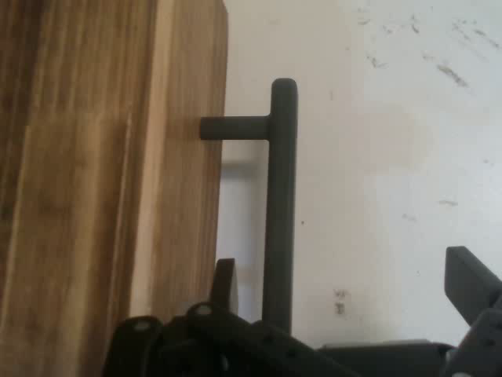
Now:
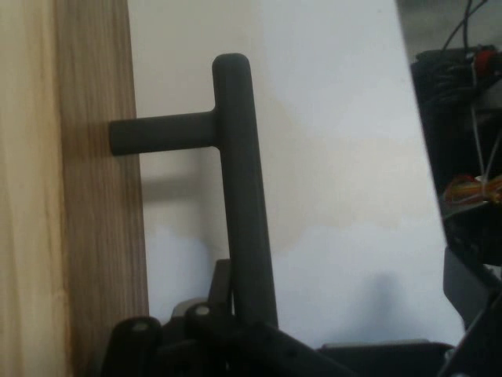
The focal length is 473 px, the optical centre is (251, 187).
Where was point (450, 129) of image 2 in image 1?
out of view
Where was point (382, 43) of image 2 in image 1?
out of view
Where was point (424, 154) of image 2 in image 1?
out of view
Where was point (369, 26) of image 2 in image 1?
out of view
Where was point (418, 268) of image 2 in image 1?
out of view
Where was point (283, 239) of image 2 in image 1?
out of view
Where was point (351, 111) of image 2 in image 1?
out of view
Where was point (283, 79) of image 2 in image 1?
out of view
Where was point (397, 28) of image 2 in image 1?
out of view
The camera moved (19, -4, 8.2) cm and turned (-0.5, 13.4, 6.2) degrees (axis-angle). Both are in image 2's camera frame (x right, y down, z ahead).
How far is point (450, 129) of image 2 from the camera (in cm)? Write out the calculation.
Same point in image 1: out of view, so can't triangulate
Depth by eye ≈ 64.1 cm
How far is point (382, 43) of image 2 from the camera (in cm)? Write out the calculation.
Same point in image 1: out of view, so can't triangulate
Depth by eye ≈ 26.5 cm
